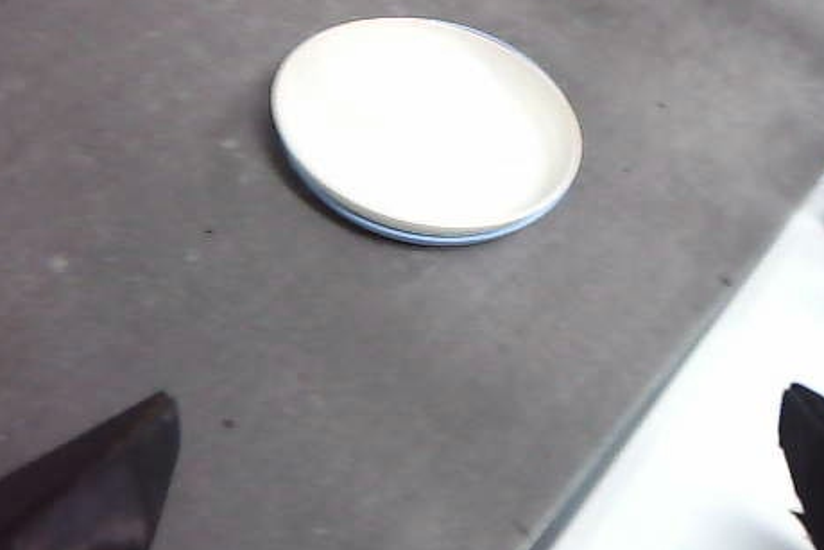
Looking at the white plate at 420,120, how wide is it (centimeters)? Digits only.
20.4
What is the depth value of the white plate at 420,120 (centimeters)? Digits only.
56.4
